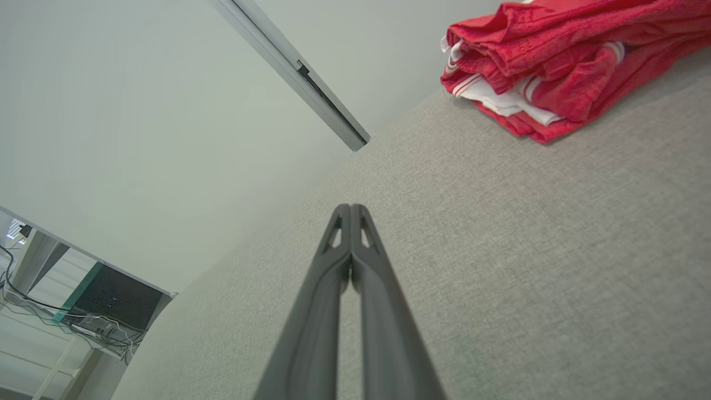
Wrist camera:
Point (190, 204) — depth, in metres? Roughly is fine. 0.84m.
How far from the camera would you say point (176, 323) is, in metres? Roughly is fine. 0.48m.
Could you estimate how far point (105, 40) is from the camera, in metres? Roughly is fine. 0.58m.
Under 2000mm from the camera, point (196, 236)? Yes.
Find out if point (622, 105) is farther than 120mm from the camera Yes.
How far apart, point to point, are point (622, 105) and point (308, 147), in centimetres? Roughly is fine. 65cm.
